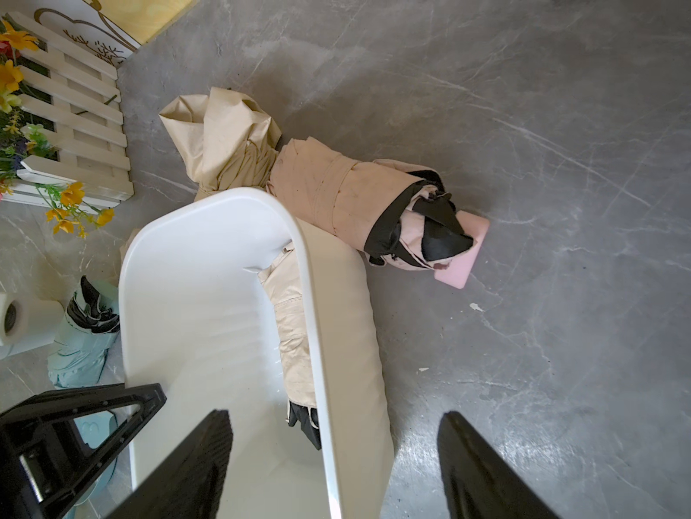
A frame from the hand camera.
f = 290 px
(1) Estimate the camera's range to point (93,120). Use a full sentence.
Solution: The estimated depth of point (93,120) from the camera is 16 inches.
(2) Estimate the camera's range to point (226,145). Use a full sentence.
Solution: The estimated depth of point (226,145) from the camera is 10 inches.
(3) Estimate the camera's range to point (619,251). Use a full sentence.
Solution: The estimated depth of point (619,251) from the camera is 9 inches.
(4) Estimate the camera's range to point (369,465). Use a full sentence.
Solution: The estimated depth of point (369,465) from the camera is 8 inches.
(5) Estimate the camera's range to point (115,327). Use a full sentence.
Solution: The estimated depth of point (115,327) from the camera is 16 inches.
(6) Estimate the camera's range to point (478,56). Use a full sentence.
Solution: The estimated depth of point (478,56) from the camera is 10 inches.
